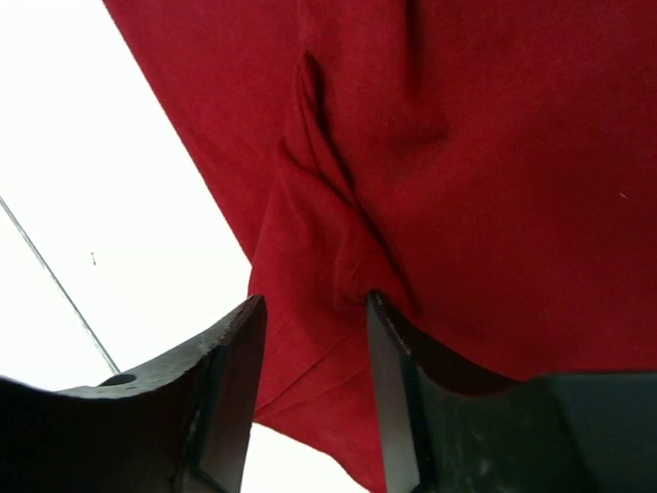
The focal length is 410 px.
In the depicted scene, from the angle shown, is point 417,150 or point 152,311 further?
point 152,311

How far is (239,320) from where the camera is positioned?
0.11 metres

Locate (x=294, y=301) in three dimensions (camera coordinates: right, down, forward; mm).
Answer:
(-16, 22, 175)

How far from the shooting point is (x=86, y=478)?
0.154 feet

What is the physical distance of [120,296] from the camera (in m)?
0.28

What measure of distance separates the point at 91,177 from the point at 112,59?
77 mm

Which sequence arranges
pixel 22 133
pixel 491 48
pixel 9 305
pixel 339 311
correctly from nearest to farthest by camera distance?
pixel 491 48, pixel 339 311, pixel 22 133, pixel 9 305

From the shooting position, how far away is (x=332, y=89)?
0.432ft

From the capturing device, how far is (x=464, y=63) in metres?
0.11

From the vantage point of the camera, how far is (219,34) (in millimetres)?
150

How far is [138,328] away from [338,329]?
0.18m

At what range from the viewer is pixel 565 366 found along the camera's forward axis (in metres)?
0.13

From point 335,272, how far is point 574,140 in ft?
0.29

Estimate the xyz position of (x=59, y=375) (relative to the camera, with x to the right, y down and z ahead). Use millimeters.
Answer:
(-291, 135, 430)

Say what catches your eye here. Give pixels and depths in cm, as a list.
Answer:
- dark red t-shirt (493, 155): 11.5 cm

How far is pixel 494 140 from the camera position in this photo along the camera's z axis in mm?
114

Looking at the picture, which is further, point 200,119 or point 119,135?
point 119,135

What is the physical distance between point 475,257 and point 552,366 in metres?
0.05
